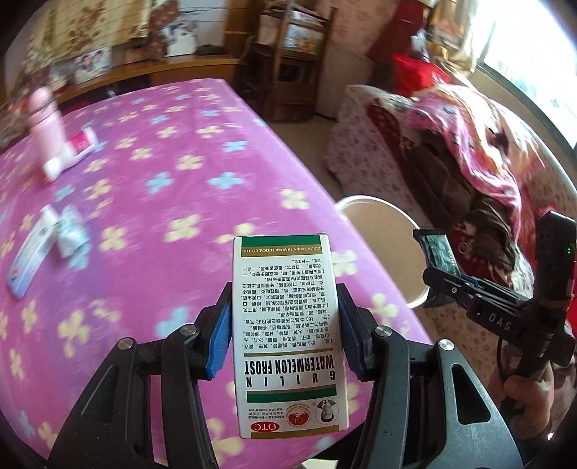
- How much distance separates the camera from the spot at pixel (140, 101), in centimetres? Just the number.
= 42.0
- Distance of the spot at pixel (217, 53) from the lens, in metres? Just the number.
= 1.094
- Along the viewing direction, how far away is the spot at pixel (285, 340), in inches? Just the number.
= 3.5
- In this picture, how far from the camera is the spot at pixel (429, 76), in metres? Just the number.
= 0.647
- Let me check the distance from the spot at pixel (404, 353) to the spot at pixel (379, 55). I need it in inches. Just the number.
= 67.8
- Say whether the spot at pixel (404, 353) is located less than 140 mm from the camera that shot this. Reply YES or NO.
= YES.
